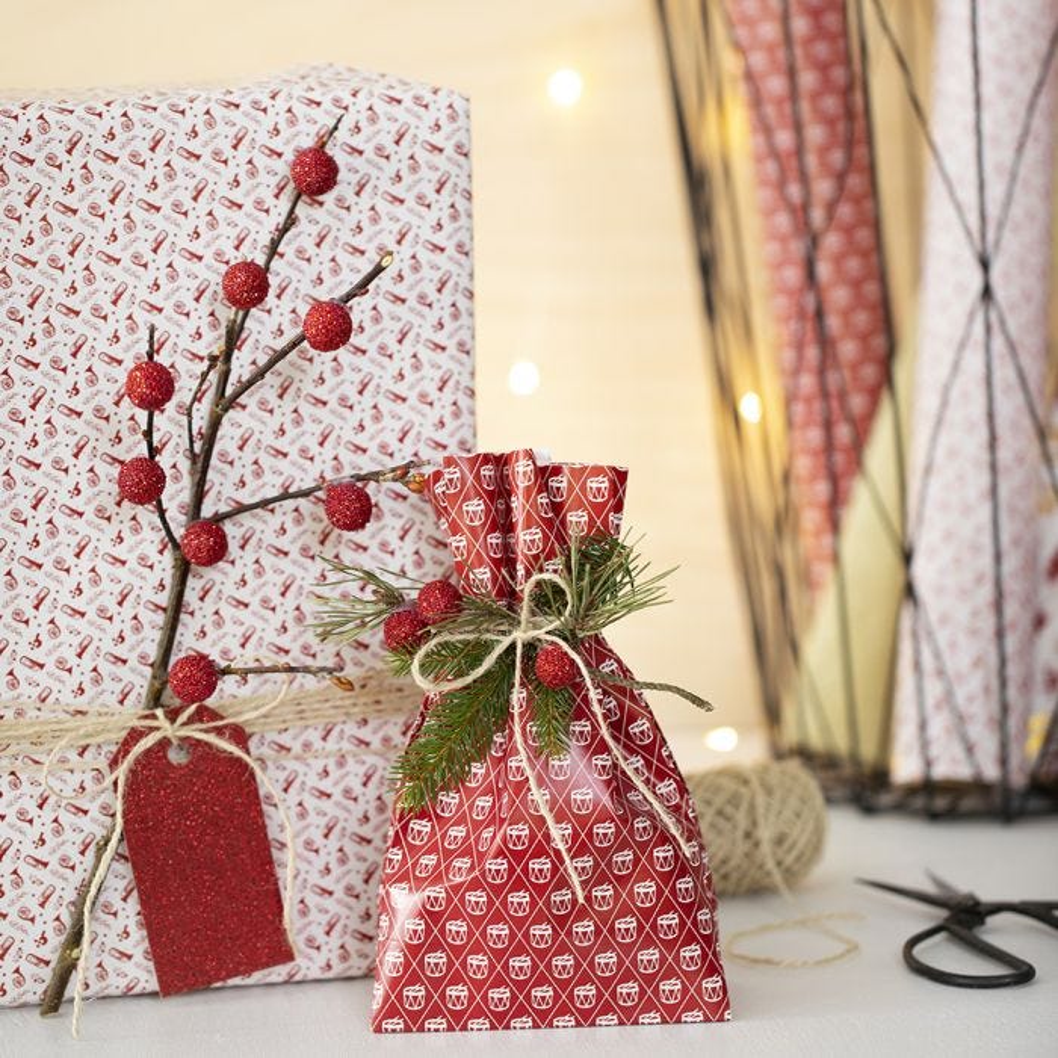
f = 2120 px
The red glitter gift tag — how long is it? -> About 9.1 centimetres
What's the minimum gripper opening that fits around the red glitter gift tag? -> About 4.7 centimetres
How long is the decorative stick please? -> About 31.4 centimetres
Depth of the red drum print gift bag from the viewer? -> About 68.3 centimetres
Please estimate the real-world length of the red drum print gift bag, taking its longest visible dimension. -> About 18.6 centimetres
